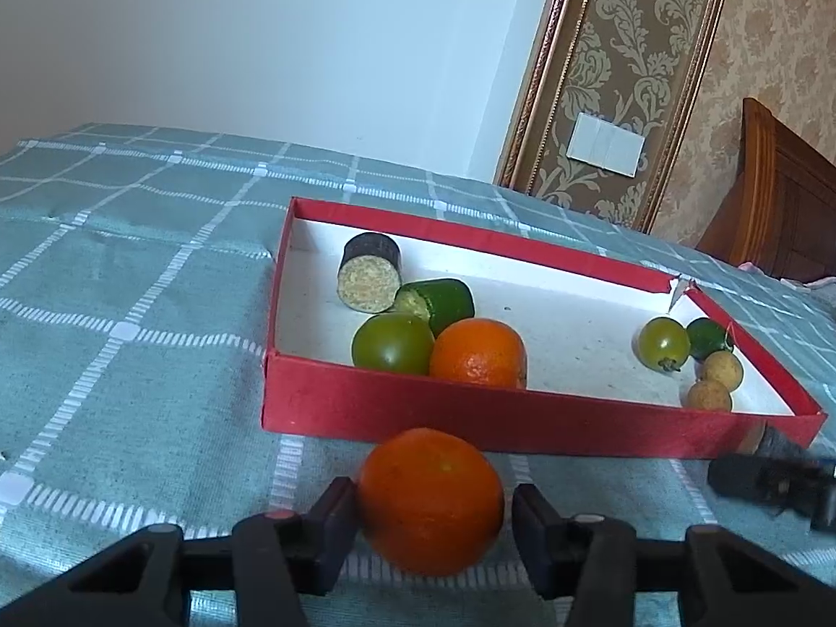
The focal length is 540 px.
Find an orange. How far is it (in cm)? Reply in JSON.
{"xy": [429, 491], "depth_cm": 13.4}
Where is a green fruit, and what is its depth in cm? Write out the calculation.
Position in the image: (393, 340)
Edges: (354, 336), (431, 347)
Apparent size = √((431 − 354)² + (347 − 336)²) = 78 px
Real size ≈ 3.1 cm
Distance from the camera = focal length × real size ÷ apparent size = 540 × 3.1 ÷ 78 = 21.5 cm
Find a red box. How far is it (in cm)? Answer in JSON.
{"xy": [582, 301], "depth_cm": 38.4}
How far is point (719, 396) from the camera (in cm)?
27.2
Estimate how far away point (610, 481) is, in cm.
21.8
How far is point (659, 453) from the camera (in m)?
0.236
